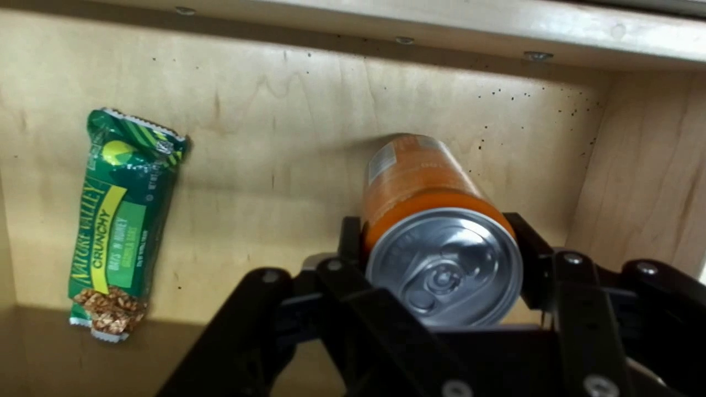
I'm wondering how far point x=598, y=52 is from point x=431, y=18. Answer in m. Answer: 0.067 meters
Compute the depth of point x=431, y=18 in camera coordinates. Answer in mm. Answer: 129 millimeters
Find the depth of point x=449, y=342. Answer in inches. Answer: 3.7 inches
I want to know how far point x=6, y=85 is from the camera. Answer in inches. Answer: 8.7 inches
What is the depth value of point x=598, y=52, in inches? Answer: 5.8 inches
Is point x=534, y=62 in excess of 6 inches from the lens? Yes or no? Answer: yes
